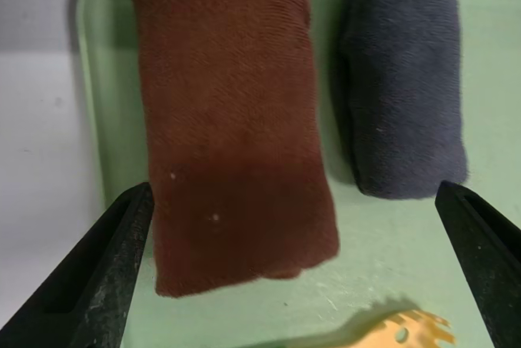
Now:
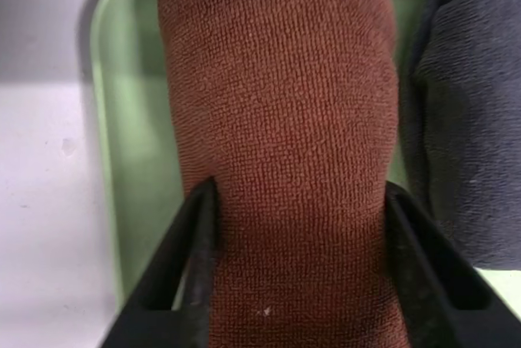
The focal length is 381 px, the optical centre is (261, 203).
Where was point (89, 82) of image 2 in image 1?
[76, 52]
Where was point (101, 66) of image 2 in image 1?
[86, 38]
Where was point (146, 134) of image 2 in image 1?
[124, 94]
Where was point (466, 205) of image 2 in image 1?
[375, 149]
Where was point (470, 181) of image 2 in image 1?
[376, 129]
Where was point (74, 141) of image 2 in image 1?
[65, 99]
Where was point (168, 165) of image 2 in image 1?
[141, 120]
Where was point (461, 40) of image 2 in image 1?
[368, 20]
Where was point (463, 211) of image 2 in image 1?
[372, 154]
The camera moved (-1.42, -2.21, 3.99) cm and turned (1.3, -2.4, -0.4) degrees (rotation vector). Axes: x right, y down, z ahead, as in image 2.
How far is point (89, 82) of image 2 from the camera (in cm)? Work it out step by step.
In image 1: (76, 52)
Lens distortion: small
Without the rotation = (76, 52) rotated by (-1.3, 2.4, 0.4) degrees = (98, 63)
Shift in y = 63 - 82 = -19 px
Pixels from centre = 63 - 203 = -140 px
Depth = (focal length * move down - pixels from centre * move ahead) / shift = (381 * (-2.21) - (-140) * 3.99) / (-19) = (-842.01 - (-558.6)) / (-19) = -283.41 / (-19) = 14.9 cm
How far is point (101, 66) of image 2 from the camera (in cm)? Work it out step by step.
In image 1: (86, 38)
Lens distortion: small
Without the rotation = (86, 38) rotated by (-1.3, 2.4, 0.4) degrees = (108, 50)
Shift in y = 50 - 66 = -16 px
Pixels from centre = 50 - 203 = -153 px
Depth = (focal length * move down - pixels from centre * move ahead) / shift = (381 * (-2.21) - (-153) * 3.99) / (-16) = (-842.01 - (-610.47)) / (-16) = -231.54 / (-16) = 14.5 cm
